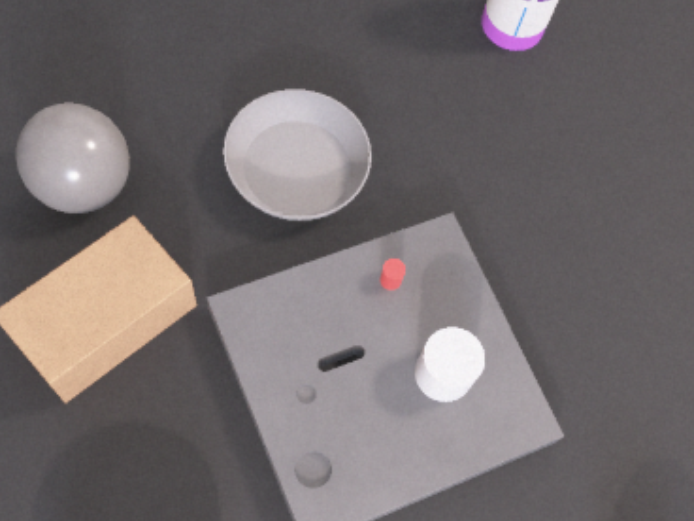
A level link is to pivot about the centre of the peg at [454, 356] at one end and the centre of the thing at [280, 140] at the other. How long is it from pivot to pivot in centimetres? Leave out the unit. 17
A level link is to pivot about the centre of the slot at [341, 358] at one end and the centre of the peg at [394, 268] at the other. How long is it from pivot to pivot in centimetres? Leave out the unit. 6
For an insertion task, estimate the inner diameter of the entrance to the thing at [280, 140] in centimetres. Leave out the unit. 9
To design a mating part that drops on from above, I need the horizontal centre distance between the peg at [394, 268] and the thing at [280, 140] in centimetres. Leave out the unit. 11
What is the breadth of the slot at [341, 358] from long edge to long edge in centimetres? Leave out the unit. 1
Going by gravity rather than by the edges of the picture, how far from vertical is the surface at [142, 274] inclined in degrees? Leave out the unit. 90
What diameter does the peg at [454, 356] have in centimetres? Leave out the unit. 4
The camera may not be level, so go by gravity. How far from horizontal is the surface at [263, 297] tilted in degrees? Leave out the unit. 0
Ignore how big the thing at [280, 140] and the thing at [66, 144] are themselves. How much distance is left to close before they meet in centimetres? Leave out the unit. 6
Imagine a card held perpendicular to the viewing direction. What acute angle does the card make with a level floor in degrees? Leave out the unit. 25
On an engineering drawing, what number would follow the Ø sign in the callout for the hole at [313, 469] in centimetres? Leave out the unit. 2
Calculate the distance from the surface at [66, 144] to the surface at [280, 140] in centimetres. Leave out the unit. 15
